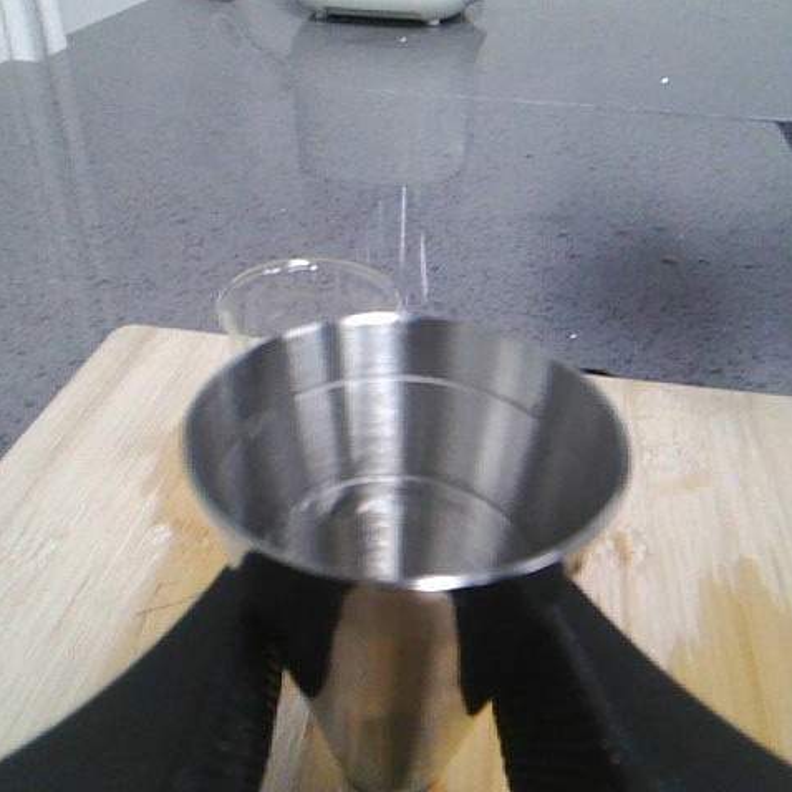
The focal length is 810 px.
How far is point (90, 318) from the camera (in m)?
0.361
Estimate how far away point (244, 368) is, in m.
0.095
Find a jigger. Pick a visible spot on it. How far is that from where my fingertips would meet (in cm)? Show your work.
Where the fingertips would meet: pixel (392, 593), depth ≈ 11.6 cm
Jigger: pixel (388, 464), depth ≈ 11.0 cm
Ahead = object depth − fingertip depth = 11.0 − 11.6 = -0.6 cm
Right of the fingertips ≈ -0.1 cm
Down from the fingertips ≈ -1.9 cm
Straight-line distance = √(ahead² + right² + down²) = √((-0.6)² + (-0.1)² + (-1.9)²) = 2.0 cm
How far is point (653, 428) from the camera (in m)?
0.278
